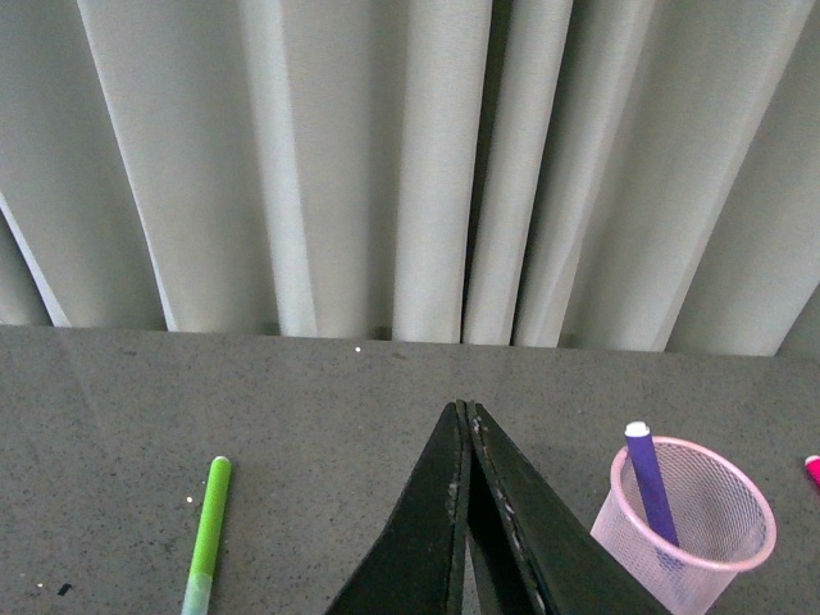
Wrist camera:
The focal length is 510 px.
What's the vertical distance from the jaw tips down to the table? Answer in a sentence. I'd estimate 26.6 cm.
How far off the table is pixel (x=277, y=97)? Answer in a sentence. Its height is 25.7 cm.
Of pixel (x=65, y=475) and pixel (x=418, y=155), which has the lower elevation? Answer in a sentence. Pixel (x=65, y=475) is lower.
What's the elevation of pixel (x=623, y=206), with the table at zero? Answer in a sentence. Its height is 16.0 cm.
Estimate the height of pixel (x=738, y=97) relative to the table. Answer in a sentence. It's 28.0 cm up.
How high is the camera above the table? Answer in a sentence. The camera is at 33.8 cm.
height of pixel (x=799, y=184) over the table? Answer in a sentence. It's 20.4 cm up.
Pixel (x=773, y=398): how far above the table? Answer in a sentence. Its height is 0.0 cm.
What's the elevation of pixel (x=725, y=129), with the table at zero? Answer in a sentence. Its height is 25.4 cm.
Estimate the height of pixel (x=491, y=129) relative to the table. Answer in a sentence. Its height is 23.6 cm.
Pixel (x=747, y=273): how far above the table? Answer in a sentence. It's 10.0 cm up.
